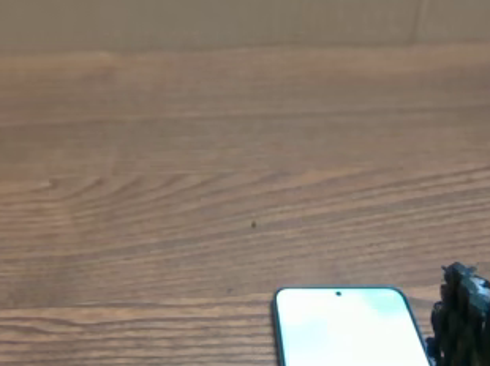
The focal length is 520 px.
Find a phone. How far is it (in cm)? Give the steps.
Pixel: (350, 341)
Edges: (278, 342), (421, 342)
Apparent size = 421 - 278 = 143 px
Physical size ≈ 7.6 cm
Depth = focal length · physical size / apparent size = 520 · 7.6 / 143 = 27.6 cm
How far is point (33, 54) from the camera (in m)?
0.615
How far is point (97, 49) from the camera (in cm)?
62.2
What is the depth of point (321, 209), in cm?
37.0
